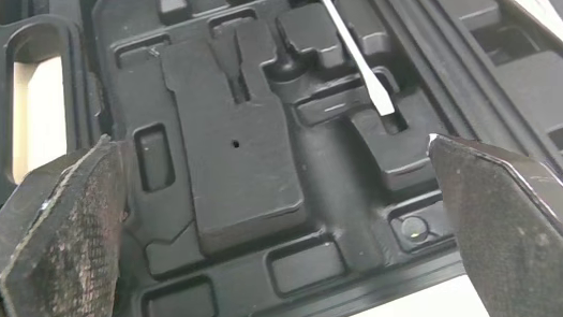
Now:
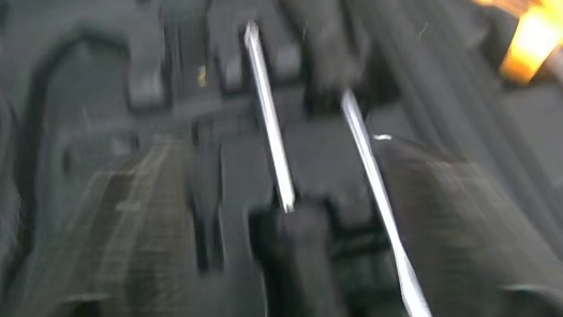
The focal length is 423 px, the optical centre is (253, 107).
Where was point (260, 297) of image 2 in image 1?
[278, 111]
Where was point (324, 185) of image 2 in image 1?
[311, 44]
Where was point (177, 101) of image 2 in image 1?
[195, 10]
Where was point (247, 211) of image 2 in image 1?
[261, 66]
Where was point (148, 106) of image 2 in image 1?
[175, 12]
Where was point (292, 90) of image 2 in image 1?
out of view
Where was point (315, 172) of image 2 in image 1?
[304, 36]
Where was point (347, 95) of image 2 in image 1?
out of view
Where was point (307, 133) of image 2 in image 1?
[295, 14]
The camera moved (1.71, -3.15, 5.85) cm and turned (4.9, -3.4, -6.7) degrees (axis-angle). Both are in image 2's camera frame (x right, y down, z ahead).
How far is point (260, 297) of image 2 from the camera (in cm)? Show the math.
Match in image 1: (278, 111)
Lens distortion: small
Without the rotation = (278, 111) rotated by (-4.9, 3.4, 6.7) degrees = (301, 152)
Shift in y = 152 - 297 = -145 px
Pixels from centre = 152 - 107 = 45 px
Depth = (focal length · move down - pixels from centre · move ahead) / shift = (423 · (-3.15) - 45 · 5.85) / (-145) = (-1332.45 - 263.25) / (-145) = -1595.7 / (-145) = 11.0 cm
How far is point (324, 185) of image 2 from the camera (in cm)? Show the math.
Match in image 1: (311, 44)
Lens distortion: small
Without the rotation = (311, 44) rotated by (-4.9, 3.4, 6.7) degrees = (341, 89)
Shift in y = 89 - 185 = -96 px
Pixels from centre = 89 - 107 = -18 px
Depth = (focal length · move down - pixels from centre · move ahead) / shift = (423 · (-3.15) - (-18) · 5.85) / (-96) = (-1332.45 - (-105.3)) / (-96) = -1227.15 / (-96) = 12.8 cm
